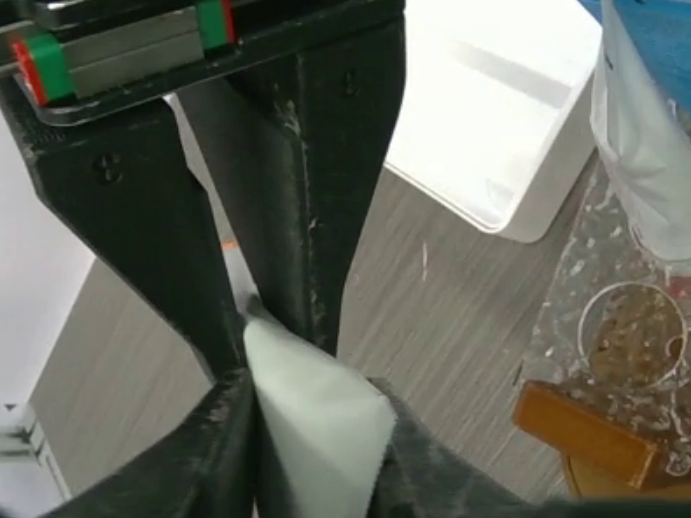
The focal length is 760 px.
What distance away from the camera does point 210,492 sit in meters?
0.09

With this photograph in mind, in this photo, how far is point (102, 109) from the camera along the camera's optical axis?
0.11 metres

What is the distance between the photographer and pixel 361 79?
0.421 ft

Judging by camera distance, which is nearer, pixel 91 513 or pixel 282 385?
pixel 91 513

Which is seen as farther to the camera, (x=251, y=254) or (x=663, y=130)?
(x=663, y=130)

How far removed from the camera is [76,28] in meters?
0.10

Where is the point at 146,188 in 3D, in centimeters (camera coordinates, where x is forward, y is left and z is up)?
(11.8, 3.1, 1.1)

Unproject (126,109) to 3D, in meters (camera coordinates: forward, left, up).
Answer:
(0.110, 0.032, 0.022)

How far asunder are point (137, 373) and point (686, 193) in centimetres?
54.5

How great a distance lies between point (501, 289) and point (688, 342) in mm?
163

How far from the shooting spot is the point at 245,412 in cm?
12.3

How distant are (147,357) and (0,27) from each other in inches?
23.33

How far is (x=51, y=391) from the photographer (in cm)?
77.9

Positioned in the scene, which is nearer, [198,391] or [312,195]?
[312,195]

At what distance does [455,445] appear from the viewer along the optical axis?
1.447 ft

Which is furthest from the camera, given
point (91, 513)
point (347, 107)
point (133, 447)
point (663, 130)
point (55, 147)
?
point (133, 447)

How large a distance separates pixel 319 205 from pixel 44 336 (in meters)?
0.74

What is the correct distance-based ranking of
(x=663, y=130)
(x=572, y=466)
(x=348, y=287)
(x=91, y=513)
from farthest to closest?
(x=348, y=287)
(x=572, y=466)
(x=663, y=130)
(x=91, y=513)

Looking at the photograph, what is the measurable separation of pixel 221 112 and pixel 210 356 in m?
0.05

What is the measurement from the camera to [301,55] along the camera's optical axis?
120mm

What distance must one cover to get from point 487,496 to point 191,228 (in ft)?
0.22

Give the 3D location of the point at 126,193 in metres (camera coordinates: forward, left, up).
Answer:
(0.117, 0.034, 0.010)

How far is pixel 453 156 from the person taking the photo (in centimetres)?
46.2
